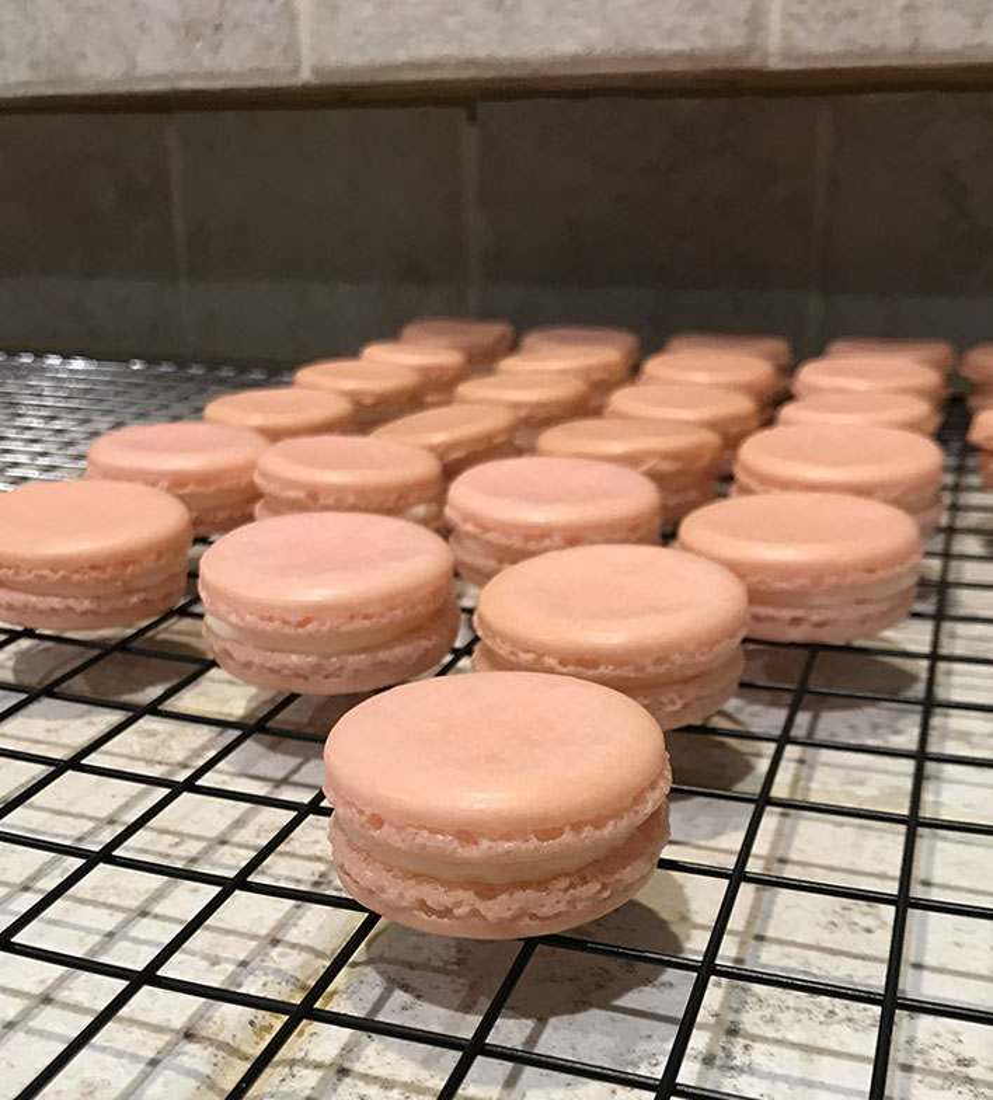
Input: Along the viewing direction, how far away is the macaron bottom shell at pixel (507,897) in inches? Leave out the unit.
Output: 9.8
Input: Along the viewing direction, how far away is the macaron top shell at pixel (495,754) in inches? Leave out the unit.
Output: 10.1
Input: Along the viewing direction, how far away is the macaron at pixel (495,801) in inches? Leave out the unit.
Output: 9.6
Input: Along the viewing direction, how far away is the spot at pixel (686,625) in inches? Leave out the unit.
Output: 11.7
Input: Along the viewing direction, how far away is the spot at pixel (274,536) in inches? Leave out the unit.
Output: 13.4
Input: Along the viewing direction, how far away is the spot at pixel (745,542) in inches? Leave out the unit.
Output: 13.3
